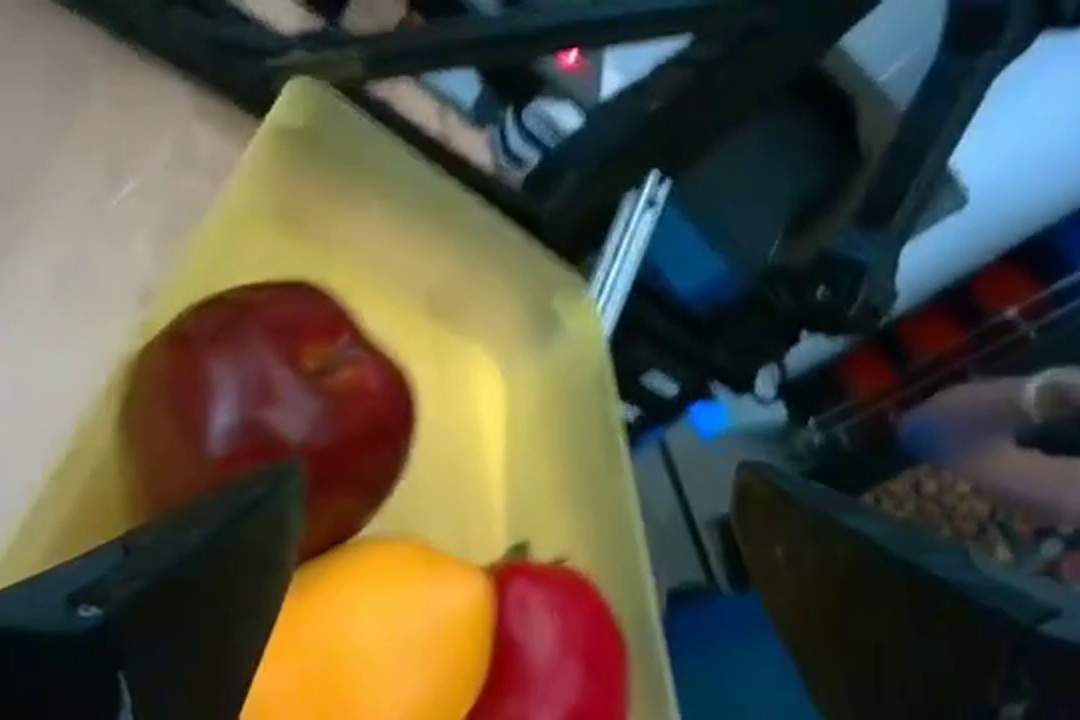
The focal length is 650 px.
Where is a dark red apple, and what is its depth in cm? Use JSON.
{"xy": [269, 409], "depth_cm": 14.9}
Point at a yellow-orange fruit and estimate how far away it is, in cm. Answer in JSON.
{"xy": [389, 631], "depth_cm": 15.0}
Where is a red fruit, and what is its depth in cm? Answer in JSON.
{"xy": [557, 641], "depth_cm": 17.9}
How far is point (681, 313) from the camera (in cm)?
55.1
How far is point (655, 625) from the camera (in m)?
0.219
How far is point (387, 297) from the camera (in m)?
0.328
